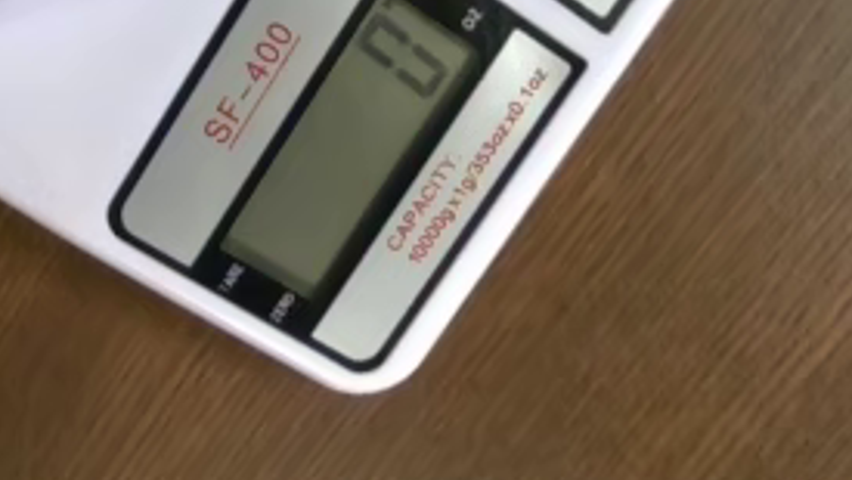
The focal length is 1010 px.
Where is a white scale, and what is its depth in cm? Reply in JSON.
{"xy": [261, 23], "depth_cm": 16.6}
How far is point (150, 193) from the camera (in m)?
0.171
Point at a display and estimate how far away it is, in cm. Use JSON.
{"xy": [401, 69], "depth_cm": 17.0}
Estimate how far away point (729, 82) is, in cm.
18.9
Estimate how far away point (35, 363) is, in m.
0.200
